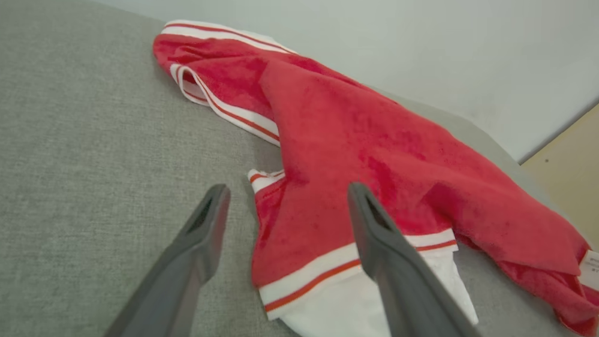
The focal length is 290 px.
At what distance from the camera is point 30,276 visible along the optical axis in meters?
0.11

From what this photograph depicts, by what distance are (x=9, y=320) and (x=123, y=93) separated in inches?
5.75

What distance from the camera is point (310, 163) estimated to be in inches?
6.90

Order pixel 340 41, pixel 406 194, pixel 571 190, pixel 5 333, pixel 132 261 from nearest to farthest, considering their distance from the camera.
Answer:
pixel 5 333
pixel 132 261
pixel 406 194
pixel 340 41
pixel 571 190

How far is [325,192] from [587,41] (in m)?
1.16

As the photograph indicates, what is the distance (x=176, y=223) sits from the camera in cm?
15.0

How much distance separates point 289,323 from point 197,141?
0.409 feet

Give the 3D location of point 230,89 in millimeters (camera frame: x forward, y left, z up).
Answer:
(231, 54, 63)

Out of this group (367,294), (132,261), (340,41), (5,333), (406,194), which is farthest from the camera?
(340,41)

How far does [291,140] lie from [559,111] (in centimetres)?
132.8

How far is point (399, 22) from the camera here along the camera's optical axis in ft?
2.24

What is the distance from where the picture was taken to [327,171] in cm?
17.8

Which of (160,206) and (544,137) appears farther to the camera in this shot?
(544,137)

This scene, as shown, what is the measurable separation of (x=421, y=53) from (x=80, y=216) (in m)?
0.82

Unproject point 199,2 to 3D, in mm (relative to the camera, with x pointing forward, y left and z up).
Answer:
(537, 186, 313)

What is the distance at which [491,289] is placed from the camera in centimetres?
23.9

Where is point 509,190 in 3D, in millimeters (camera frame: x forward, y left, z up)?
(230, -161, -17)

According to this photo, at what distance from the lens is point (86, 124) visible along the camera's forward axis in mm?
162

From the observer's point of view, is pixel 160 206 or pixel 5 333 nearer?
pixel 5 333

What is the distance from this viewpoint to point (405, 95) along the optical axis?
848 mm

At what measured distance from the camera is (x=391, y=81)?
80.2cm

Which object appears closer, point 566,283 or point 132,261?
point 132,261

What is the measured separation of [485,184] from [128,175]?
23.6cm
